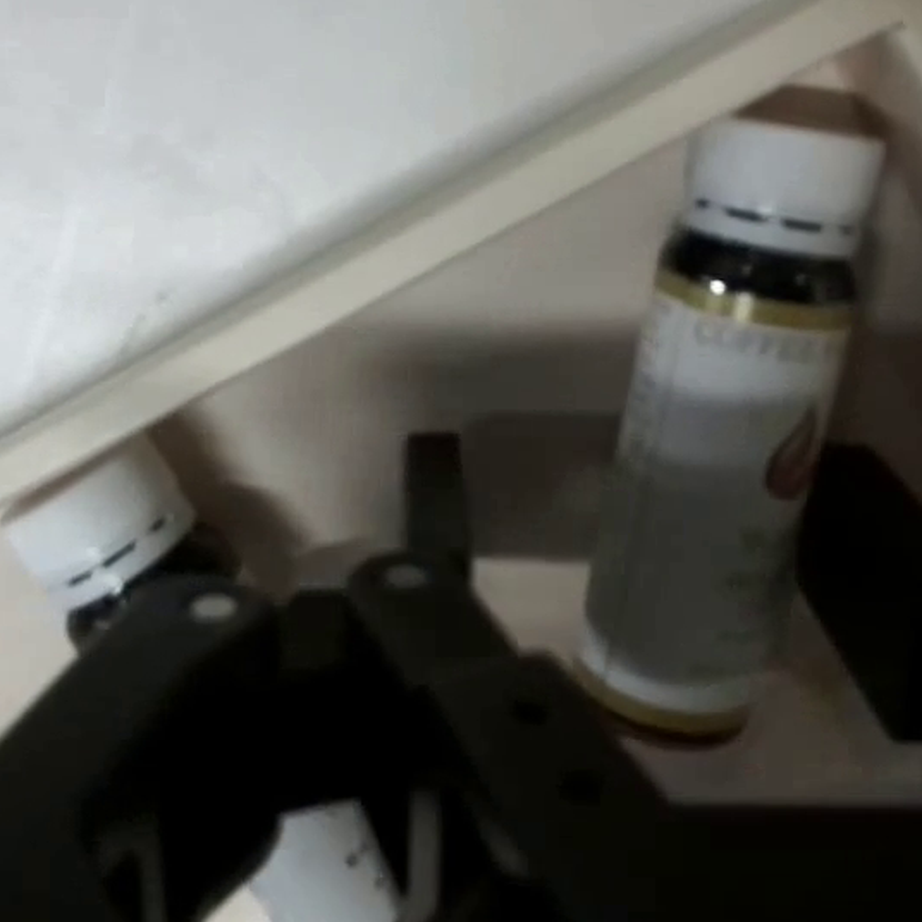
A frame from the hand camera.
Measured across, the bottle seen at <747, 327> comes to 2 cm.
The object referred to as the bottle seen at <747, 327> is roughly 8 cm long.
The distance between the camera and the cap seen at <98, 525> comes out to 16 cm.
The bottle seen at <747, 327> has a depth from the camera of 14 cm.
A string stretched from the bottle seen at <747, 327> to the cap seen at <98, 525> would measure 8 cm.
